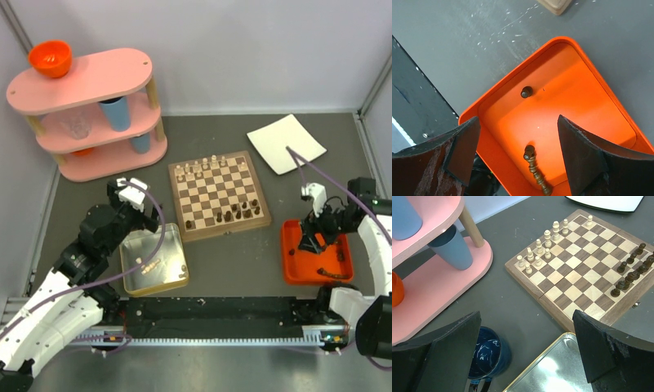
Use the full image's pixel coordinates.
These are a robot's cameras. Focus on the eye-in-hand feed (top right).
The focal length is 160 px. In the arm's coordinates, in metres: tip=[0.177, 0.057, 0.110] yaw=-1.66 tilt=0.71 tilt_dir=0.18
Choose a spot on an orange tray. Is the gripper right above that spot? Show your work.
Orange tray: pixel (584, 94)
Going straight down, the gripper lands at: (534, 100)
Offset right in the picture ≈ 0.072 m
Offset up in the picture ≈ 0.013 m
Picture right, in the arm's axes = (cos(yaw), sin(yaw)) = (cos(-1.66), sin(-1.66)) = (-0.089, -0.996)
Picture up, in the arm's axes = (-sin(yaw), cos(yaw)) = (0.996, -0.089)
Move = offset right × picture right + offset up × picture up = 0.072 × (-0.089, -0.996) + 0.013 × (0.996, -0.089) = (0.007, -0.073) m
Target = tip + move = (0.177, 0.057) + (0.007, -0.073) = (0.184, -0.016) m
Length of the move = √(0.007² + (-0.073)²) = 0.073 m
Lined up (within 0.02 m)? 0.073 ≥ 0.02, so no
